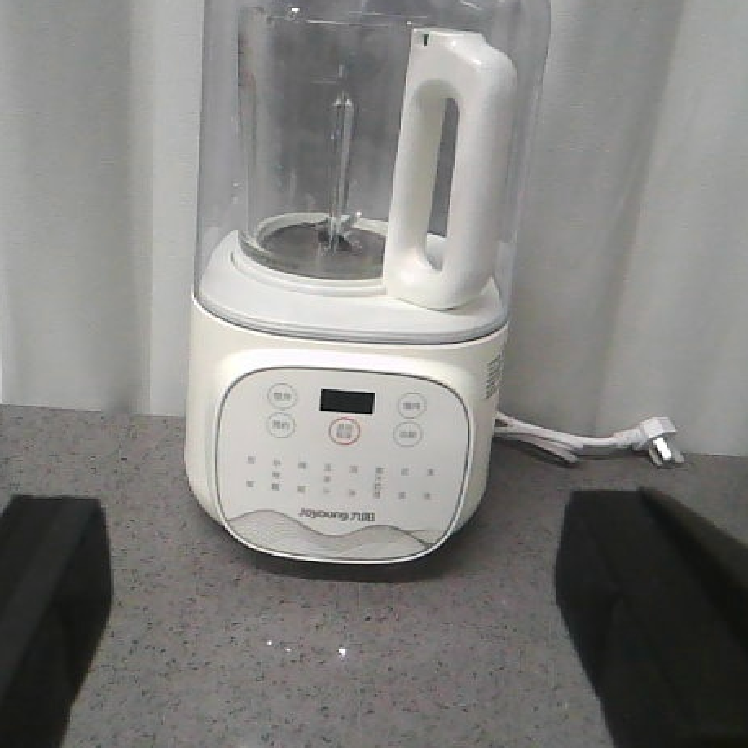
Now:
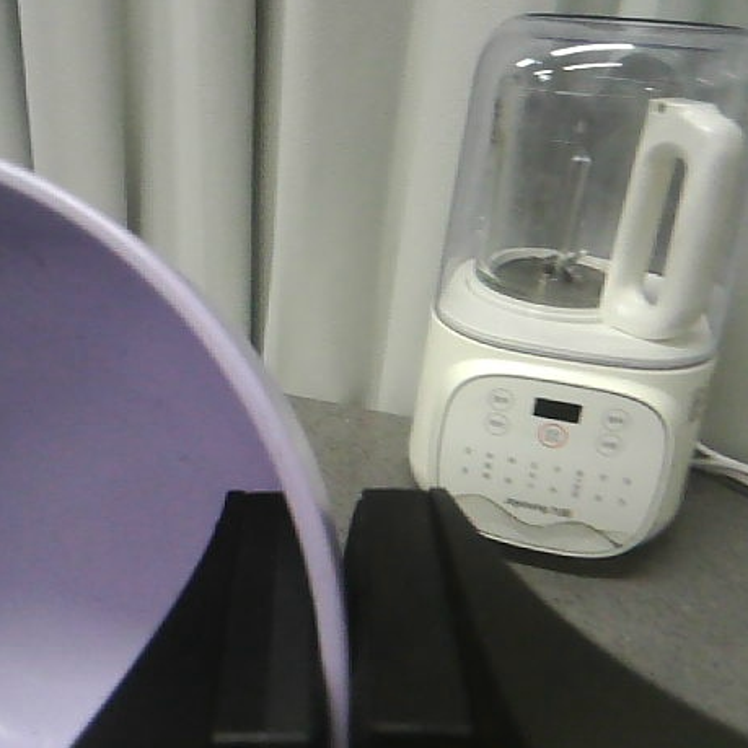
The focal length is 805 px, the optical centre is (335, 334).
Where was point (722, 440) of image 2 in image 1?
[517, 405]
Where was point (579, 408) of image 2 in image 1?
[371, 396]
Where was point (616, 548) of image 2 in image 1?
[426, 547]
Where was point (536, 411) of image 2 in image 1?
[323, 405]
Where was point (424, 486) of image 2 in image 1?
[205, 505]
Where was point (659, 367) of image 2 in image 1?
[451, 340]
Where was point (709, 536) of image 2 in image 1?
[516, 512]
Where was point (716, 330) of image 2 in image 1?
[505, 292]
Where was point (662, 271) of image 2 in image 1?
[444, 230]
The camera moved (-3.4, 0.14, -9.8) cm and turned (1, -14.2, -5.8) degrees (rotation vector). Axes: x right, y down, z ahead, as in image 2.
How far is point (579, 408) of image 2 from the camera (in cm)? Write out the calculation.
Match in image 1: (371, 396)
Lens distortion: small
With the camera's turn undone = (371, 396) rotated by (-1, 14.2, 5.8) degrees = (570, 427)
Parallax in y = 427 - 408 = 19 px
Pixels from centre = 427 - 334 = 93 px
Depth = (focal length * move down - pixels from centre * move ahead) / parallax = (805 * 0.14 - 93 * (-9.8)) / 19 = (112.7 - (-911.4)) / 19 = 1024.1 / 19 = 53.9 cm
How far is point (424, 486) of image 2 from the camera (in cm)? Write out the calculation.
Match in image 1: (205, 505)
Lens distortion: small
With the camera's turn undone = (205, 505) rotated by (-1, 14.2, 5.8) degrees = (388, 514)
Parallax in x = 388 - 424 = -36 px
Pixels from centre = 388 - 335 = 53 px
Depth = (focal length * move right - pixels from centre * move ahead) / parallax = (805 * (-3.4) - 53 * (-9.8)) / (-36) = (-2737 - (-519.4)) / (-36) = -2217.6 / (-36) = 61.6 cm
